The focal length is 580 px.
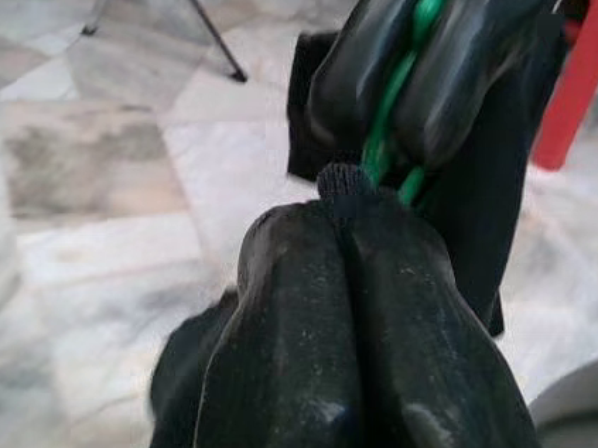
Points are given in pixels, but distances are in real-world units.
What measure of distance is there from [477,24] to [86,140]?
3.789 ft

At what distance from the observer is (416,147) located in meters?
0.103

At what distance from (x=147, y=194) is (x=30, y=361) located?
0.355 m

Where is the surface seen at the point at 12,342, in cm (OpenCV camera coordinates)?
(-45.6, 18.9, 91.2)

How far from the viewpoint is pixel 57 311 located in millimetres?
943

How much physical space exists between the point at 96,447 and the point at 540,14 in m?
0.876

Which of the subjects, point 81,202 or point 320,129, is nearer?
point 320,129

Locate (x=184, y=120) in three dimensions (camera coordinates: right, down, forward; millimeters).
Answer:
(-241, -219, 1199)

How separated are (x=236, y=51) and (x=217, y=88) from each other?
0.139 metres

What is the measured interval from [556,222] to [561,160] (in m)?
0.150

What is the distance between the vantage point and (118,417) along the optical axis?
859mm

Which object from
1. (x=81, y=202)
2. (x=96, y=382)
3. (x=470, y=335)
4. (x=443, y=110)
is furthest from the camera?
(x=81, y=202)

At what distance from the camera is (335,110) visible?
10.8cm

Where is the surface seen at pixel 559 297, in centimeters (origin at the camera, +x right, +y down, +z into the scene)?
(45.8, 12.9, 101.1)

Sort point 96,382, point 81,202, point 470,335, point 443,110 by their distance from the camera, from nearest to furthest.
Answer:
point 470,335
point 443,110
point 96,382
point 81,202

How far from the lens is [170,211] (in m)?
1.064

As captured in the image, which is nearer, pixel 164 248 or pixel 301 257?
pixel 301 257

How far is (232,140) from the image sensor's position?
1174 mm

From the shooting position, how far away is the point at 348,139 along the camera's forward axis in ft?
0.361

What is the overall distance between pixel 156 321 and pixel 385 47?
2.927ft

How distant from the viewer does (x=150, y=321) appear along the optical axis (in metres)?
0.941

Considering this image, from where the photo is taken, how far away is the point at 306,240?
0.074 m

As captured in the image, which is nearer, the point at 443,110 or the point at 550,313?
the point at 443,110
